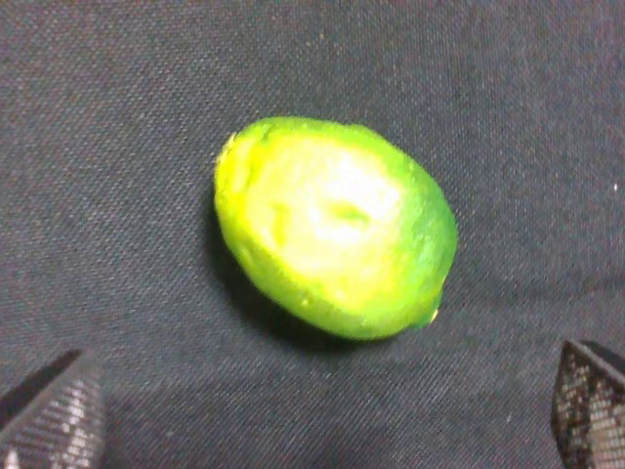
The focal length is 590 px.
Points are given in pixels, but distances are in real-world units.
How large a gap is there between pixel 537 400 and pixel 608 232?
7.5 cm

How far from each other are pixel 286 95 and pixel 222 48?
28mm

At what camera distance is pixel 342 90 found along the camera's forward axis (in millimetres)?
224

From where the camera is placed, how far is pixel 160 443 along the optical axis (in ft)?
0.73

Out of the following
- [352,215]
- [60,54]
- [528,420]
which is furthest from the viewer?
[528,420]

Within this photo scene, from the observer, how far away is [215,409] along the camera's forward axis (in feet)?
0.74

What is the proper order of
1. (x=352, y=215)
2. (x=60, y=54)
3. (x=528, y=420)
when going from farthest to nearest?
(x=528, y=420) > (x=60, y=54) > (x=352, y=215)

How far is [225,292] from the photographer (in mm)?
223

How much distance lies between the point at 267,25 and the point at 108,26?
0.181ft

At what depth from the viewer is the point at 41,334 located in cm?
21.3

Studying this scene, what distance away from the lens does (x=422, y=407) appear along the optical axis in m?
0.24

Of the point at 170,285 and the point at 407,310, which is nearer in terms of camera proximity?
the point at 407,310

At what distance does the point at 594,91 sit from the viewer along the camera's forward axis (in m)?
0.24

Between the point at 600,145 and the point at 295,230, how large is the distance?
145 millimetres

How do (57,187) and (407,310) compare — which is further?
(57,187)

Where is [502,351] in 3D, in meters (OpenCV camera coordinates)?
(0.077, 0.047, 0.244)

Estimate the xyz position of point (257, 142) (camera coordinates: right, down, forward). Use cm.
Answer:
(-1.7, -2.8, 18.1)

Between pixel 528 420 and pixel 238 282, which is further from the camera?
pixel 528 420

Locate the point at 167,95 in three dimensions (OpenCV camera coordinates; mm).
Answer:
(-53, -50, 214)

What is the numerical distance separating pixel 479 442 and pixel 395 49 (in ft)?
0.53

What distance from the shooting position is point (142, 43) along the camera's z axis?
8.32 inches

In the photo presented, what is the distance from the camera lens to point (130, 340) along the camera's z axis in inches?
8.59
